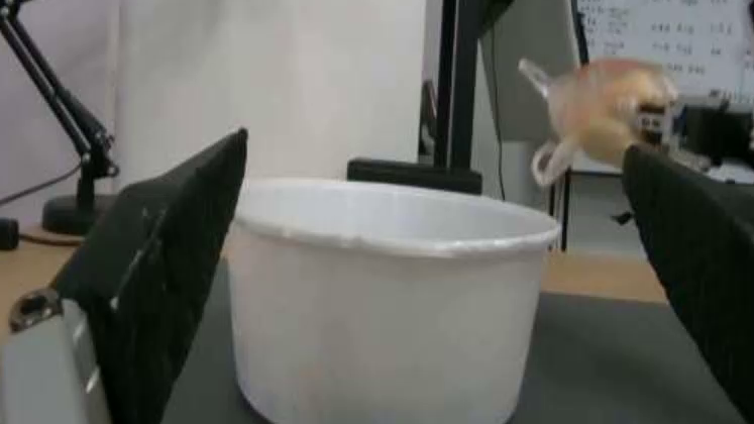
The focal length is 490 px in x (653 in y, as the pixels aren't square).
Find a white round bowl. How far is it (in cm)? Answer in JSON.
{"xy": [384, 299], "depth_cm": 24.0}
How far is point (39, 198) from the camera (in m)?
0.837
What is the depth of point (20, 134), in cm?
83.7
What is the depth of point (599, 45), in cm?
280.7
